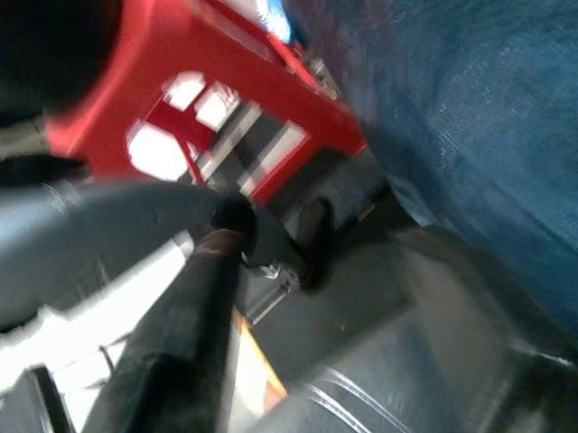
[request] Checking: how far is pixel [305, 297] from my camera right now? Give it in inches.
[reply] Around 31.1 in
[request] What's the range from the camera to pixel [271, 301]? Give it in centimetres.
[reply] Around 82.5 cm
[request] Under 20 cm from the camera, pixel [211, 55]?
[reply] No
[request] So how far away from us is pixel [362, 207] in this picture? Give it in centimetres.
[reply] Around 74.4 cm
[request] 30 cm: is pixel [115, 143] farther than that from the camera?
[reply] Yes
